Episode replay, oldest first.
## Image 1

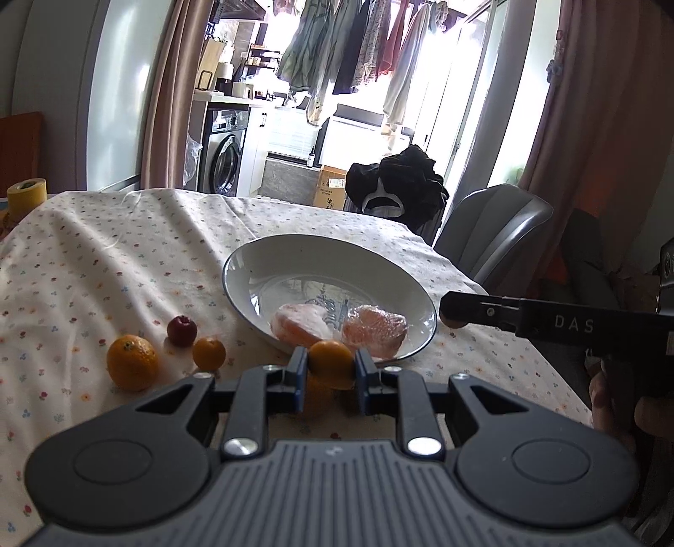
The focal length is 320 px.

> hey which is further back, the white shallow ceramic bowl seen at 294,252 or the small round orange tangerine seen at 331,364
the white shallow ceramic bowl
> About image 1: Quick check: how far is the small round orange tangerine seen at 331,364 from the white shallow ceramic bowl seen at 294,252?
about 24.0 cm
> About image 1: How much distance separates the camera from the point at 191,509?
about 3.9 cm
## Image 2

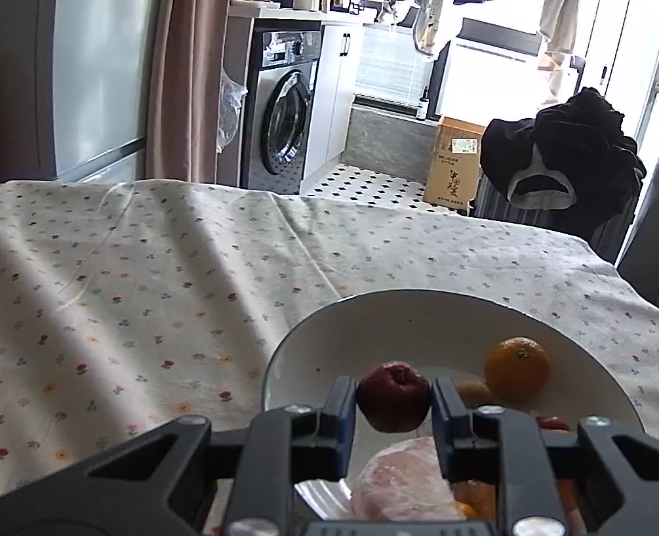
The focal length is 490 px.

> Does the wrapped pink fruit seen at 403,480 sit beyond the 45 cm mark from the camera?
nope
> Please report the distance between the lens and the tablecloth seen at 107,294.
about 33.3 cm
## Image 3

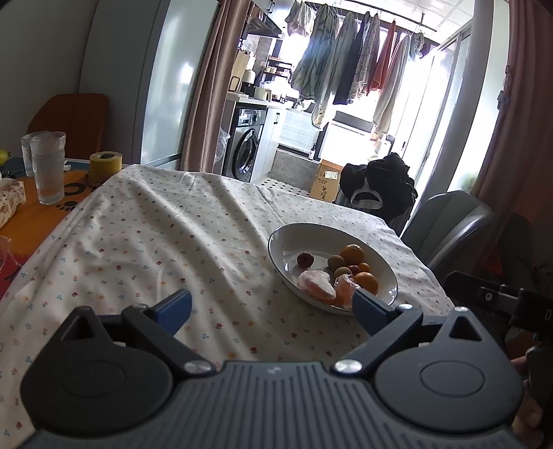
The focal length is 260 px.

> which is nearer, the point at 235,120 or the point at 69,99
the point at 69,99
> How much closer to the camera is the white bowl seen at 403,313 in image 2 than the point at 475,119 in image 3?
65.3 cm
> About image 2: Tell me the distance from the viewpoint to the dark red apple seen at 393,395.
about 12.9 cm
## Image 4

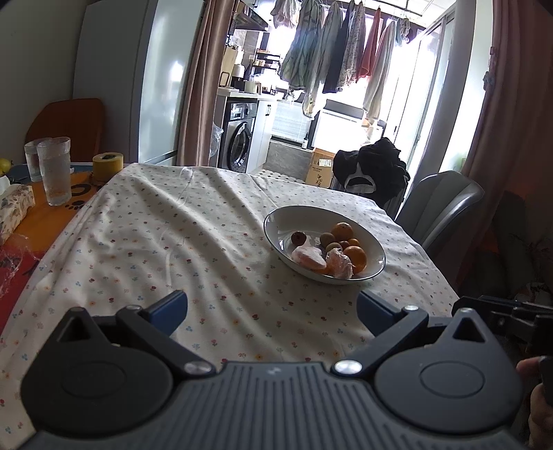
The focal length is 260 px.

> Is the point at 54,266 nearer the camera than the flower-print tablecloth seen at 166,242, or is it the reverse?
the point at 54,266
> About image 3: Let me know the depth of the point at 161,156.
about 110.6 cm
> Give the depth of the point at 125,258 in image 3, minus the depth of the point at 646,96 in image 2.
-96.4 cm
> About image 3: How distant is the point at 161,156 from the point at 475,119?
about 164.5 cm
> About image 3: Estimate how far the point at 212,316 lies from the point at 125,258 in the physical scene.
about 14.4 cm
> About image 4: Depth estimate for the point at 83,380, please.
about 4.4 cm
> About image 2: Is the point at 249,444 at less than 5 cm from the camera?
nope
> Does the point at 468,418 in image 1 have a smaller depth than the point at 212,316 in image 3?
yep
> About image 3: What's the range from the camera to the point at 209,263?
about 33.8 cm
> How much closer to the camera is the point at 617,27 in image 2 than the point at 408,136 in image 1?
83.6 cm
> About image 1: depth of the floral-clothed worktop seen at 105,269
about 26.1 cm
